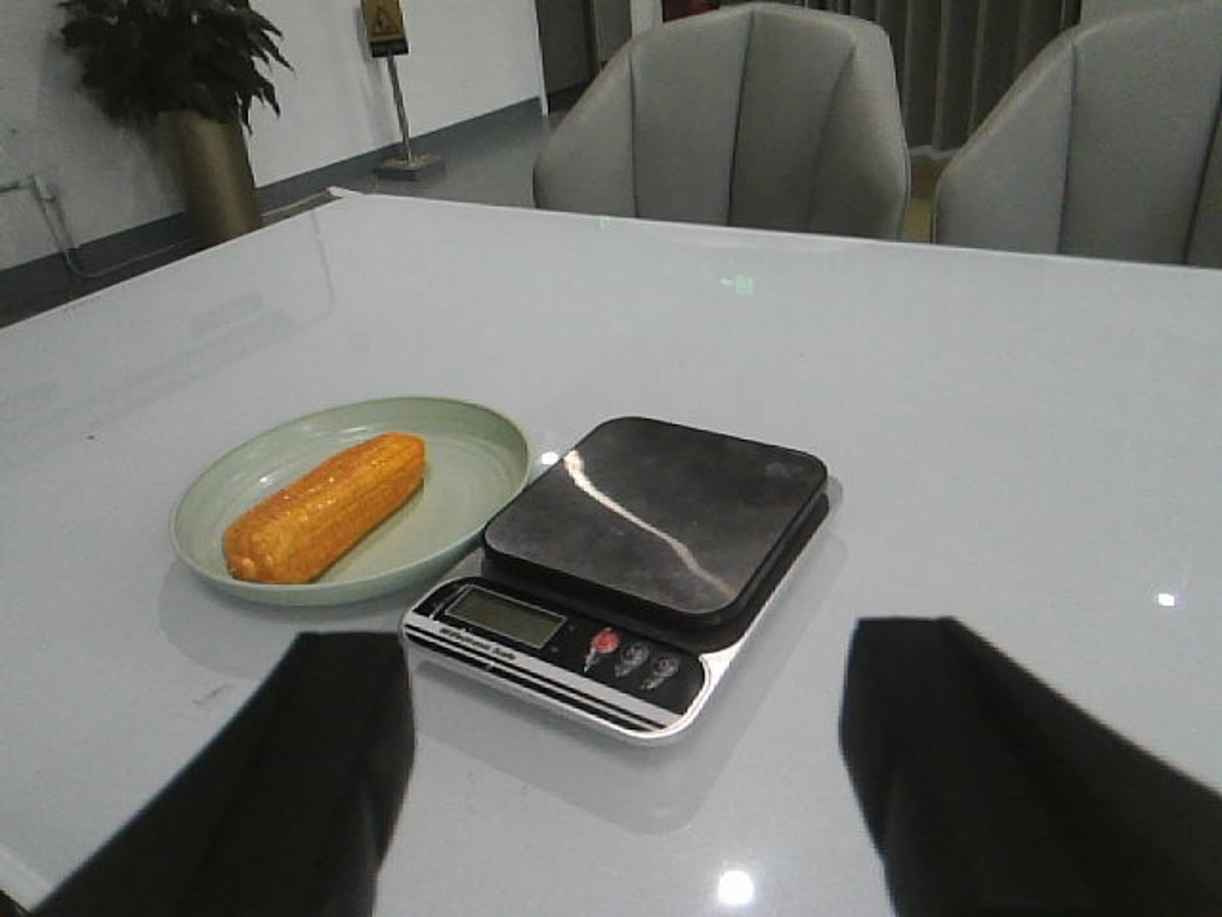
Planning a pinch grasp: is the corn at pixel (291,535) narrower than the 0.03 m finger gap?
nope
